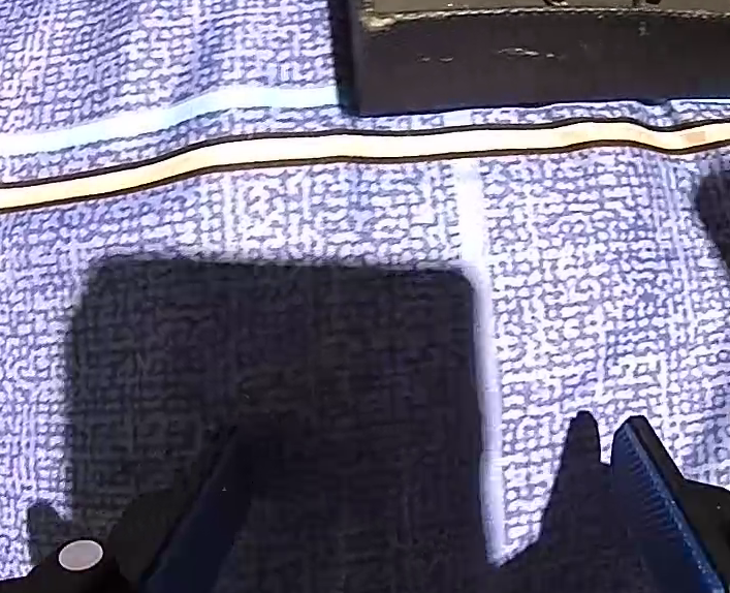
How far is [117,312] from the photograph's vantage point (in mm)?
136

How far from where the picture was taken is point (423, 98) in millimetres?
132

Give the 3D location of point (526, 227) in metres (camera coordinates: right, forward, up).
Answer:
(0.036, 0.139, 0.015)

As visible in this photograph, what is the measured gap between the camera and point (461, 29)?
104mm

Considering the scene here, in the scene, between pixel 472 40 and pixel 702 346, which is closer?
pixel 472 40

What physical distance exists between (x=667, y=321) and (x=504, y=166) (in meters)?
0.053

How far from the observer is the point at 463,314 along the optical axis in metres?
0.136

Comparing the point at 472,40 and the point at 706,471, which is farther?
the point at 706,471

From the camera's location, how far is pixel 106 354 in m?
0.136

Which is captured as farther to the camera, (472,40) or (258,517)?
(258,517)

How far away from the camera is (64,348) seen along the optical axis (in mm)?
137

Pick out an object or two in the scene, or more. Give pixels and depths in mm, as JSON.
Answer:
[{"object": "black tray", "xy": [641, 71], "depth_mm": 125}]

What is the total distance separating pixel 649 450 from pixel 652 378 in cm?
3.9

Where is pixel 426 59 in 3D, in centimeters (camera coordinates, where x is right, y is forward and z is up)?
(1.1, 11.4, 4.5)

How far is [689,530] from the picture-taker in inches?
3.09

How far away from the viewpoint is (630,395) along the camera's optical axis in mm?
134

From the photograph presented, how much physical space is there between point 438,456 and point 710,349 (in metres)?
0.070

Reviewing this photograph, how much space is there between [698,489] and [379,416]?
6.7 centimetres
